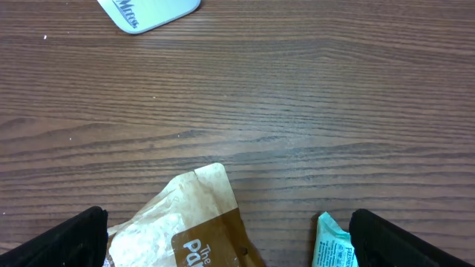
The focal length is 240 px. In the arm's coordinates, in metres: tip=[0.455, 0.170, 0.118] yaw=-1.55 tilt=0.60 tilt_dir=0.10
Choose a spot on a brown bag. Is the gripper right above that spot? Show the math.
Brown bag: pixel (200, 222)
Where the gripper would land: (242, 194)
Gap right in the image ≈ -0.033 m
Gap up in the image ≈ -0.020 m
Image right, in the arm's axes = (cos(yaw), sin(yaw)) = (cos(-1.55), sin(-1.55)) = (0.021, -1.000)
Image up, in the arm's axes = (-sin(yaw), cos(yaw)) = (1.000, 0.021)
Move = gap right × image right + gap up × image up = -0.033 × (0.021, -1.000) + (-0.020) × (1.000, 0.021) = (-0.021, 0.033) m
Target = tip + move = (0.455, 0.170) + (-0.021, 0.033) = (0.434, 0.203) m
Distance to move = √((-0.021)² + 0.033²) = 0.039 m
Lined up (within 0.02 m)? 0.039 ≥ 0.02, so no
